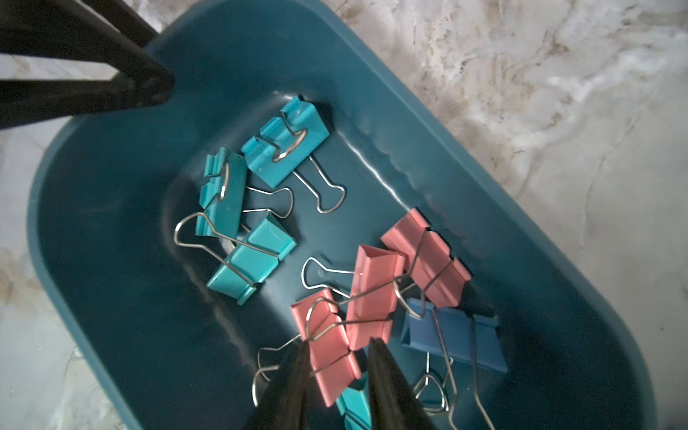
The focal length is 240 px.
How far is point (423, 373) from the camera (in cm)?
14.5
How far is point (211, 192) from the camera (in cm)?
14.9
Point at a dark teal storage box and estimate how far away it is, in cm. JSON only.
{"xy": [168, 339], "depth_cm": 12.7}
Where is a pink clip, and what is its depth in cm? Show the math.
Pixel: (405, 235)
Edges: (411, 276), (448, 246)
Span in pixels = √((448 - 411)² + (276 - 246)²) = 48 px
Physical span ≈ 2.8 cm
Depth = focal length · physical span / span in pixels = 240 · 2.8 / 48 = 14.0 cm
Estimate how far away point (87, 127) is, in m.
0.11
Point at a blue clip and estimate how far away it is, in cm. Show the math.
Pixel: (220, 200)
Edges: (201, 188), (243, 194)
Span in pixels = √((243 - 201)² + (194 - 188)²) = 42 px
Physical span ≈ 2.8 cm
Depth = focal length · physical span / span in pixels = 240 · 2.8 / 42 = 16.0 cm
